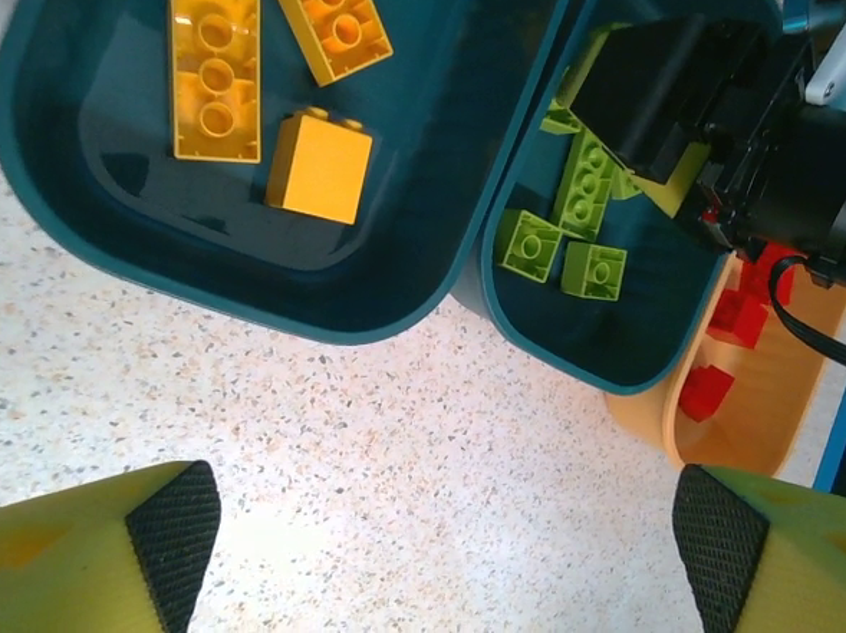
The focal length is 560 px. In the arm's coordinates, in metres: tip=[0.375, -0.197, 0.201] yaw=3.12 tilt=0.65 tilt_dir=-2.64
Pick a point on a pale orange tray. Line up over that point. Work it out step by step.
Pale orange tray: pixel (754, 434)
Where the gripper would land: (215, 306)
Gap right in the picture ~ 0.372 m
Gap up in the picture ~ -0.131 m
Picture right, in the arm's axes = (cos(yaw), sin(yaw)) = (cos(3.12), sin(3.12)) = (-1.000, 0.022)
Picture up, in the arm's axes = (-sin(yaw), cos(yaw)) = (-0.022, -1.000)
Move = gap right * picture right + gap up * picture up = 0.372 * (-1.000, 0.022) + (-0.131) * (-0.022, -1.000) = (-0.369, 0.139) m
Target = tip + move = (0.375, -0.197) + (-0.369, 0.139) = (0.006, -0.058) m
Length of the move = sqrt((-0.369)**2 + 0.139**2) = 0.394 m
Lined up before moving (within 0.02 m)? 0.394 >= 0.02, so no
